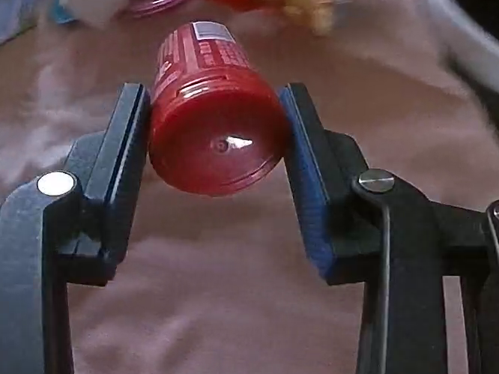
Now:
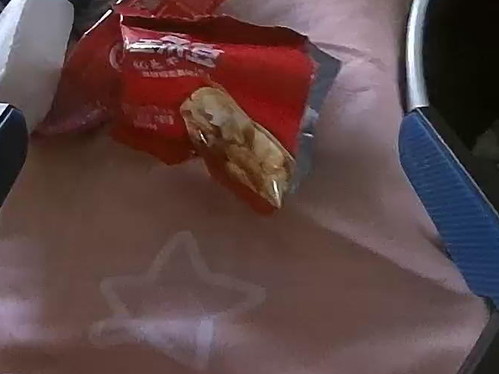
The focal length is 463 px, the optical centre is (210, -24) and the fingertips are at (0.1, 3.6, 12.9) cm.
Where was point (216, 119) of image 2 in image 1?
out of view
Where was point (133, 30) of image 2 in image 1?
out of view
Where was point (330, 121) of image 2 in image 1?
out of view
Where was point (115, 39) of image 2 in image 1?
out of view
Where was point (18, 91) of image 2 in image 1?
out of view
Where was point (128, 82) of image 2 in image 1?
out of view
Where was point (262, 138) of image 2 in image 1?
out of view
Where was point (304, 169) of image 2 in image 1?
[341, 16]
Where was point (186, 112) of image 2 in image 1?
out of view
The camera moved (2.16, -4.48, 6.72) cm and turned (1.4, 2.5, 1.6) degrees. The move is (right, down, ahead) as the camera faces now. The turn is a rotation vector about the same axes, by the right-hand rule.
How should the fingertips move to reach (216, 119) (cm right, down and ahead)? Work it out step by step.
In image 1: out of view, so can't triangulate
Depth ~ 14.6 cm
Right of the camera = (x - centre x) * depth / focal length = (216 - 210) * 14.6 / 463 = 0.2 cm
Down from the camera = (y - centre y) * depth / focal length = (119 - (-24)) * 14.6 / 463 = 4.5 cm
From the fingertips = (right, down, depth) - fingertips = (0.2, 4.5, 14.6) - (0.1, 3.6, 12.9) = (0.1, 0.9, 1.7) cm
If I closed now, would that point be between the fingertips? maybe
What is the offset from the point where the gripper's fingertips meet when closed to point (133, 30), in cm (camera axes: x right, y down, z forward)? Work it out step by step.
In image 1: out of view, so can't triangulate
Depth ~ 15.1 cm
Right of the camera = (x - centre x) * depth / focal length = (133 - 210) * 15.1 / 463 = -2.5 cm
Down from the camera = (y - centre y) * depth / focal length = (30 - (-24)) * 15.1 / 463 = 1.8 cm
From the fingertips = (right, down, depth) - fingertips = (-2.5, 1.8, 15.1) - (0.1, 3.6, 12.9) = (-2.6, -1.8, 2.2) cm
If I closed now, would that point be between the fingertips? no
